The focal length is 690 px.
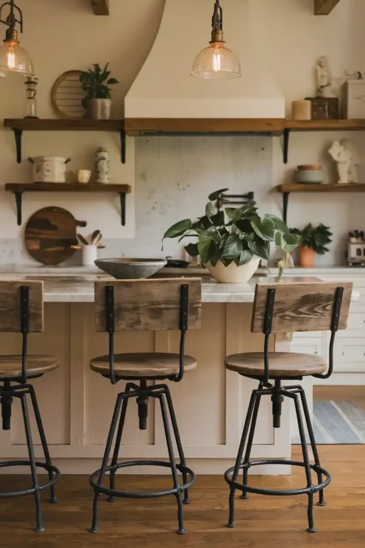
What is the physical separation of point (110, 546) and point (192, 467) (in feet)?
2.52

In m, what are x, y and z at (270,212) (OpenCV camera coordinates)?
(0.70, -0.49, 5.50)

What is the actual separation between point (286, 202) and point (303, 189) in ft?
0.65

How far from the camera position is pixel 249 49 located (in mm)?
5066

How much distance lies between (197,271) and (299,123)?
145 cm

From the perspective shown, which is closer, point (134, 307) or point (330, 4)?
point (134, 307)

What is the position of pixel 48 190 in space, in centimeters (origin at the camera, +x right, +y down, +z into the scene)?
(-102, -64, 525)

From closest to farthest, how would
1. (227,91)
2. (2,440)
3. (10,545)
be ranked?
(10,545) < (2,440) < (227,91)

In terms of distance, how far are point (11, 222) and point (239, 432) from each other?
3.07 meters

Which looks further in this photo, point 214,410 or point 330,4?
point 330,4

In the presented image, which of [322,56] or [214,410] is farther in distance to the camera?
[322,56]

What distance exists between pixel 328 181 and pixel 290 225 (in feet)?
1.53

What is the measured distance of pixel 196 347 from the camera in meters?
3.10

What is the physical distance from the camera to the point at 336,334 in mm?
4918

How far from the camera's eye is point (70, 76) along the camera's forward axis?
5391mm

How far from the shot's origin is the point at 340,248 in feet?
18.1

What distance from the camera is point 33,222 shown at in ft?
17.9

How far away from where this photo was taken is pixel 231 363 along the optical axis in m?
2.64

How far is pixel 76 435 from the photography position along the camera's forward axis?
122 inches

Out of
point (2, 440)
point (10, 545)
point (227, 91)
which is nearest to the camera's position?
point (10, 545)

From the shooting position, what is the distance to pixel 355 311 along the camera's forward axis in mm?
4977

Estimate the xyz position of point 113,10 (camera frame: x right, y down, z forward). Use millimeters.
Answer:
(-543, -2058, 5398)

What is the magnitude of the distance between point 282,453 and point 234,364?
74cm
